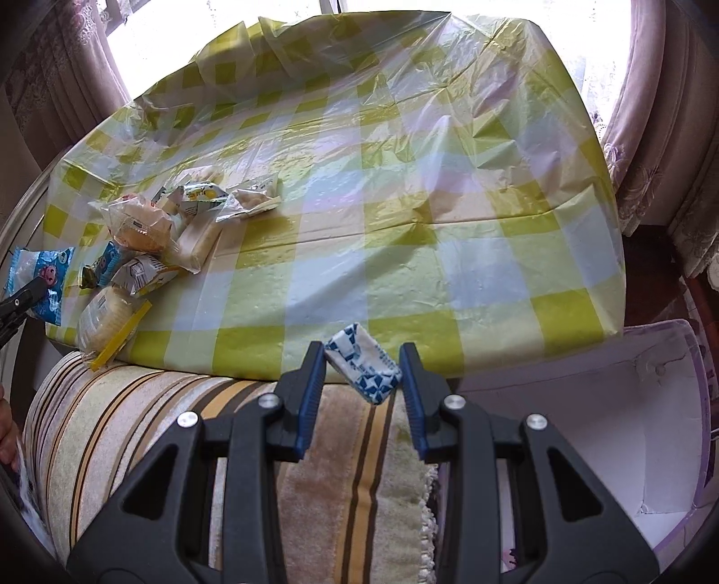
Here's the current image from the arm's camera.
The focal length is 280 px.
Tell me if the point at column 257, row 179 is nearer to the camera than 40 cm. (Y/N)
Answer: Y
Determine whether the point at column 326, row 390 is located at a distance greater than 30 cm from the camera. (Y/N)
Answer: N
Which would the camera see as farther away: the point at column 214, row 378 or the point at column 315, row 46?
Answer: the point at column 315, row 46
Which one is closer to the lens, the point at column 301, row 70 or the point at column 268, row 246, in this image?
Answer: the point at column 268, row 246
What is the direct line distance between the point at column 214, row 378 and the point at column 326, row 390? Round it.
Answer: 8 cm
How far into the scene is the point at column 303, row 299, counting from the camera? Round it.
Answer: 19 cm
